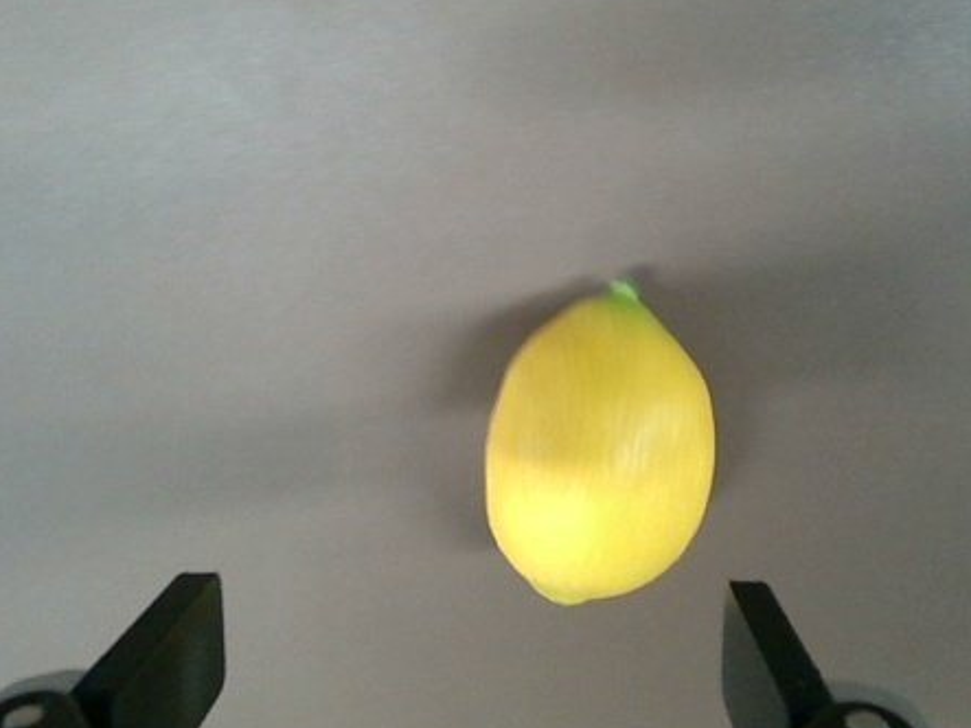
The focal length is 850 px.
the lemon at (x=599, y=448) physical width: 74 millimetres.
viewer distance to the lemon at (x=599, y=448): 214 millimetres.
